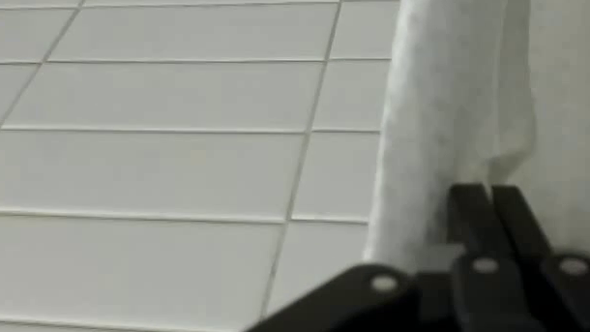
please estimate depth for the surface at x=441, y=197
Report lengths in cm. 16.5
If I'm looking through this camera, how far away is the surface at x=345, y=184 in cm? 44.5
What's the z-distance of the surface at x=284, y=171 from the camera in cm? 46.4
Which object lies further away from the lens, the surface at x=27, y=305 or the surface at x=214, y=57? surface at x=214, y=57
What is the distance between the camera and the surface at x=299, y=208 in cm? 43.9
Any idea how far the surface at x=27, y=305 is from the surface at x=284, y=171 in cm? 17.0
